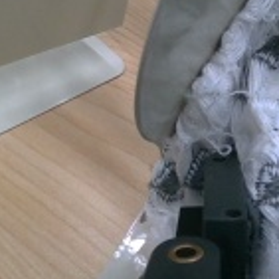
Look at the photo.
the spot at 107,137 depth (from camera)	20 centimeters
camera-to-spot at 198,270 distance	6 centimeters
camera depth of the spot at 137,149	20 centimeters
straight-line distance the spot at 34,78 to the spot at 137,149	6 centimeters
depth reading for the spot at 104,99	21 centimeters
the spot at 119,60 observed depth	23 centimeters
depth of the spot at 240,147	9 centimeters
